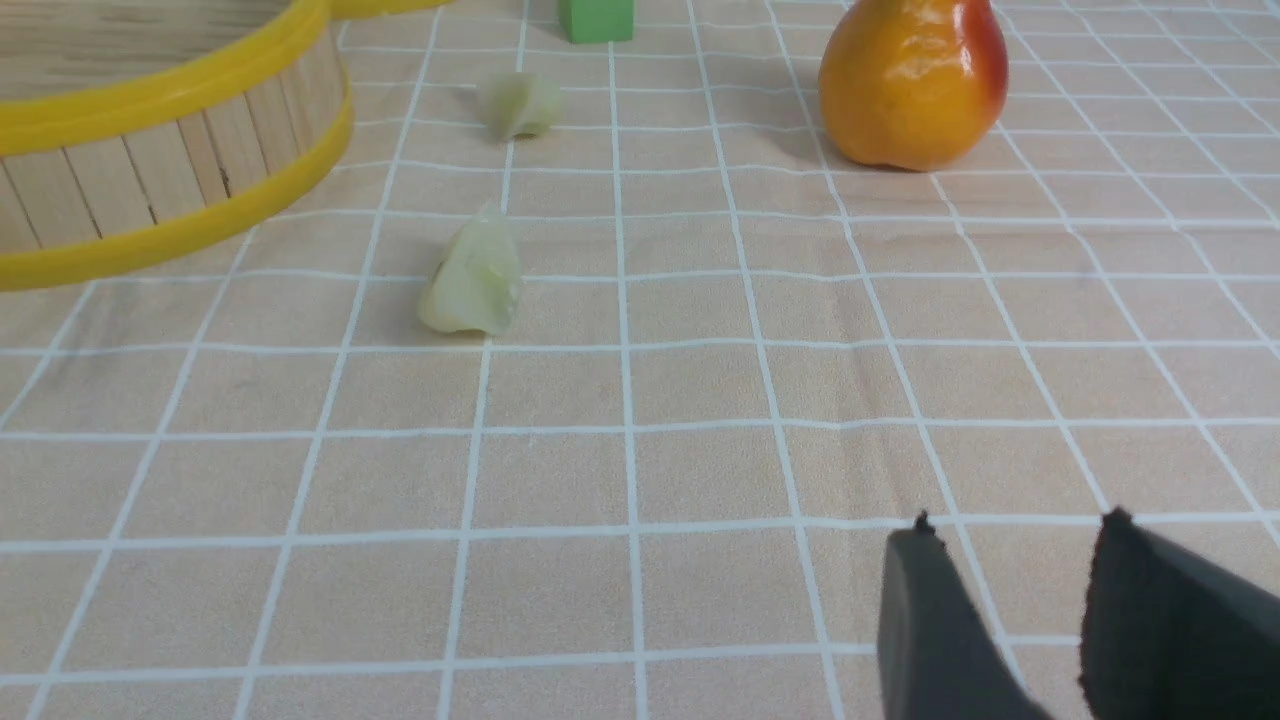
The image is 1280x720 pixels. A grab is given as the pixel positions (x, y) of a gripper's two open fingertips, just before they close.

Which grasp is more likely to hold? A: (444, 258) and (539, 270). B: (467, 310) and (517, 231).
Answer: A

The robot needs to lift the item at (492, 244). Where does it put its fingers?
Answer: [[415, 364], [525, 230]]

